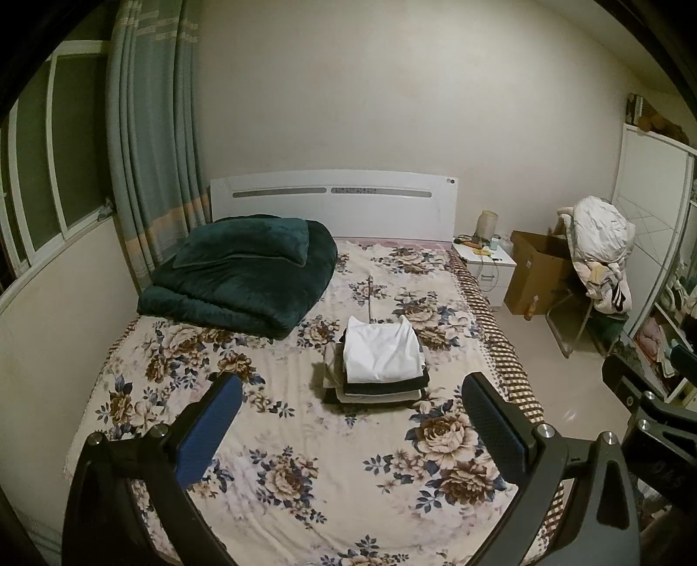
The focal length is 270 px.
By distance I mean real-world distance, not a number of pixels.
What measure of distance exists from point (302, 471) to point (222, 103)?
2096 millimetres

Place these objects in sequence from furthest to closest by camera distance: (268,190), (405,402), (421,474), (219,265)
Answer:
(268,190), (219,265), (405,402), (421,474)

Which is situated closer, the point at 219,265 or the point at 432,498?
the point at 432,498

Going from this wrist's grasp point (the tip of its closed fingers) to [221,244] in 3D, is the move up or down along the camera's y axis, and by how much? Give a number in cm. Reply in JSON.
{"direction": "up", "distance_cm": 27.5}

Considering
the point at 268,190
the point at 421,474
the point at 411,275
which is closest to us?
the point at 421,474

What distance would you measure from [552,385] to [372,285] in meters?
1.364

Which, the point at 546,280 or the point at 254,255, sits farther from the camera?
the point at 546,280

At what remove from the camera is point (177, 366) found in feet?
2.675

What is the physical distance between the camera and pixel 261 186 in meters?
1.694

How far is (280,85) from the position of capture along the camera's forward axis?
51.07 inches

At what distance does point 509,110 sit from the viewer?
4.172 ft

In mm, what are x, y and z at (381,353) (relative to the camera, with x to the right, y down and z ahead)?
(84, 156, 707)

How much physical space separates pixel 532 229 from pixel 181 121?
2.764m

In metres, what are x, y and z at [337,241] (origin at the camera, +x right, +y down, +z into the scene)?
(-0.087, -0.361, 1.748)

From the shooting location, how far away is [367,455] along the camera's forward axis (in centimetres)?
62.9

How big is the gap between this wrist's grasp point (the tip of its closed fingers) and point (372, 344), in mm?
610

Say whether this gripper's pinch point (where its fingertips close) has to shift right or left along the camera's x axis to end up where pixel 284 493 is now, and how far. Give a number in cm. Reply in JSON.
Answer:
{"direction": "left", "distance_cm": 16.8}

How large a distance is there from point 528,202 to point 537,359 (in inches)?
47.67

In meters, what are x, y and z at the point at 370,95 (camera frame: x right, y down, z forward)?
(0.128, -1.276, 1.341)

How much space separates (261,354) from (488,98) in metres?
2.028

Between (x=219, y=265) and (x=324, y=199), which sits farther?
(x=324, y=199)

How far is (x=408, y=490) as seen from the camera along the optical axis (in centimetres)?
53.4

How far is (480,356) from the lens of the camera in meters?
0.911

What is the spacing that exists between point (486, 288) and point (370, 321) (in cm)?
110.8

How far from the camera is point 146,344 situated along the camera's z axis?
87.7 centimetres

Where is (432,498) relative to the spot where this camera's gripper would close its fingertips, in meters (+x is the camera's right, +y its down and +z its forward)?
(0.210, 0.483, 0.378)

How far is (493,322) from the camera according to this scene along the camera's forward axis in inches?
42.76
